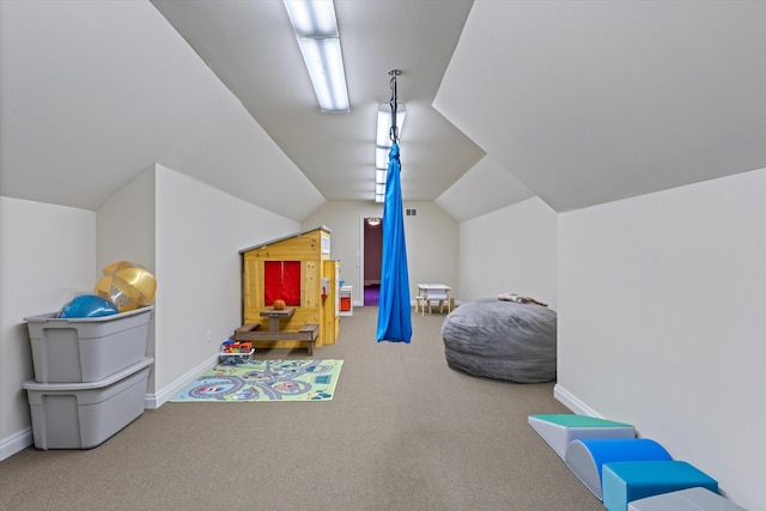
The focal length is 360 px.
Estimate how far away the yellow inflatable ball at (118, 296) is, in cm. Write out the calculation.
Edges: (100, 279), (138, 308)
Physical size ≈ 36.4 cm
Apparent size = √((138 − 100)² + (308 − 279)²) = 48 px
Distance from the camera = focal length × physical size ÷ apparent size = 360 × 36.4 ÷ 48 = 273.0 cm
